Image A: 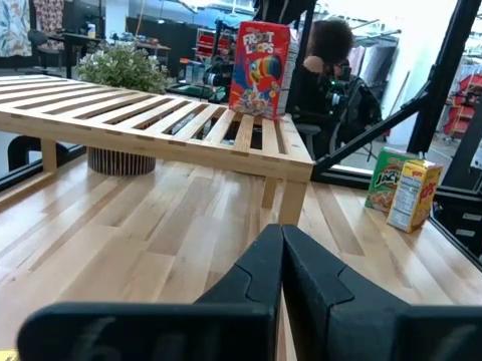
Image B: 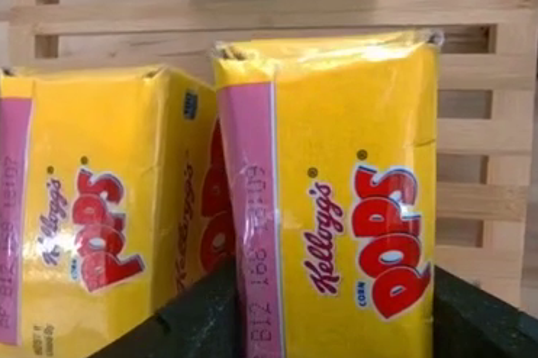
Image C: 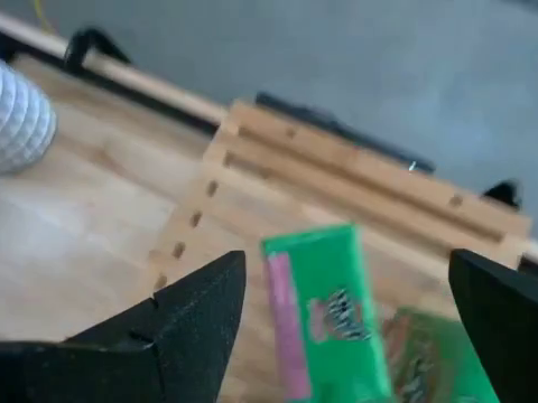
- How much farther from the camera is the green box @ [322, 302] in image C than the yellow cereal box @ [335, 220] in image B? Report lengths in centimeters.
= 6.8
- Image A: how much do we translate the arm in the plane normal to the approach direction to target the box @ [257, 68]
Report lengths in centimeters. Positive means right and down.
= -0.7, -5.1
